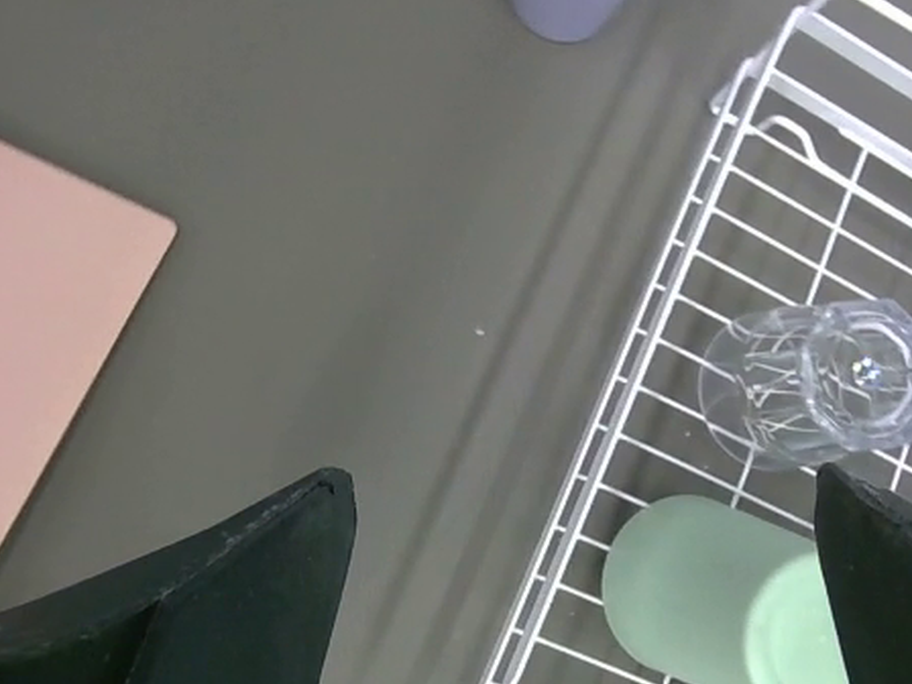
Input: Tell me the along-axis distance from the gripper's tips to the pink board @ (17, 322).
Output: about 17.4 centimetres
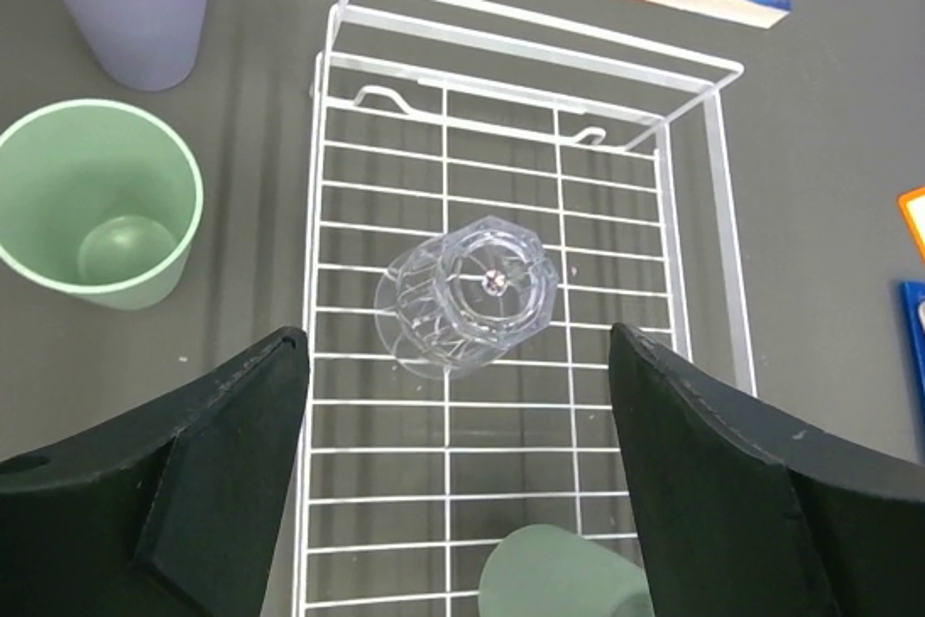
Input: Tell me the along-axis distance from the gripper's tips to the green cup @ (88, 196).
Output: about 18.0 centimetres
